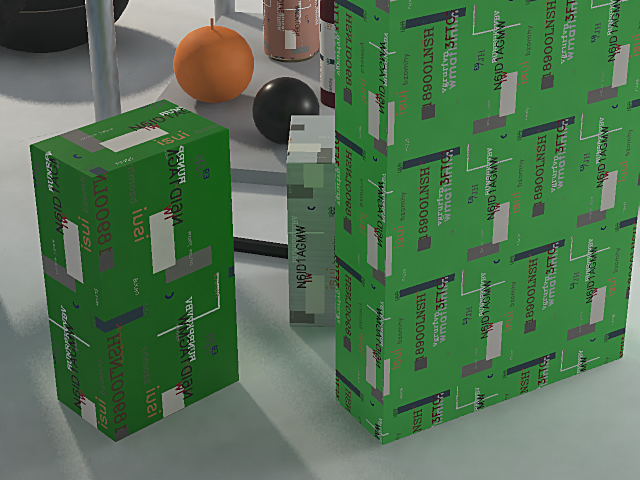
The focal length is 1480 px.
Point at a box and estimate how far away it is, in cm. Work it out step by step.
Pixel: (138, 264)
Edges: (126, 112), (159, 419)
Span in pixels = sqrt((159 - 126)^2 + (419 - 112)^2) = 309 px
Real span ≈ 19.1 cm
Depth = focal length * real span / span in pixels = 1480 * 19.1 / 309 = 91.5 cm
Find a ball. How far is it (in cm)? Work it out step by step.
Pixel: (282, 106)
Edges: (258, 130), (306, 85)
Span in pixels = sqrt((306 - 258)^2 + (130 - 85)^2) = 66 px
Real span ≈ 5.5 cm
Depth = focal length * real span / span in pixels = 1480 * 5.5 / 66 = 123.3 cm
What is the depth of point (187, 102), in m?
1.334
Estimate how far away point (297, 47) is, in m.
1.406
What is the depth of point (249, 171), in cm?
121.1
